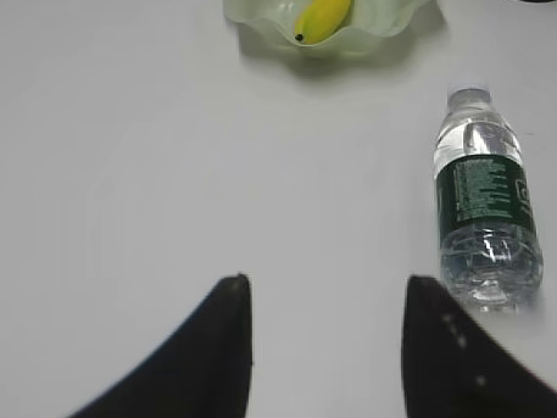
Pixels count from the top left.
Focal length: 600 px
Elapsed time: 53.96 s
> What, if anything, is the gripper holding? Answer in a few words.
Nothing
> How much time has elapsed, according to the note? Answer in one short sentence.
The elapsed time is 53.96 s.
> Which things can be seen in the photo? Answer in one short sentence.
A clear plastic bottle with a green label, a yellow item in a pale wavy-edged bowl, and two dark gripper fingers are in view on a white surface, along with a bit of something dark at the top edge.
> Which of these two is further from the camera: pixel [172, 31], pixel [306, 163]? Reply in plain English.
That's pixel [172, 31].
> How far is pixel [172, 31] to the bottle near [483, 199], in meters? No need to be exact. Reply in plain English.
Roughly 0.36 m.
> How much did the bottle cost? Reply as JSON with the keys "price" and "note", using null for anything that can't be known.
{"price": null, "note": "The photo doesn't show what the bottle cost."}
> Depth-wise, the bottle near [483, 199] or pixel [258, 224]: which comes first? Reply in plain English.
Going with the bottle near [483, 199].
